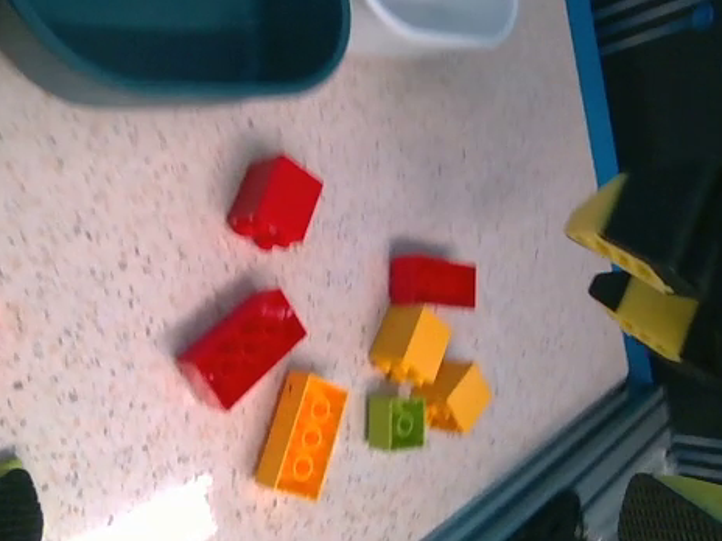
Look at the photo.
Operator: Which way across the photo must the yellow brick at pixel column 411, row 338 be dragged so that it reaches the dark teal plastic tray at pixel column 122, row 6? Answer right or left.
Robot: left
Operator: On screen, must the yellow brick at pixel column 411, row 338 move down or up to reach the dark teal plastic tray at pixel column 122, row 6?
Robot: up
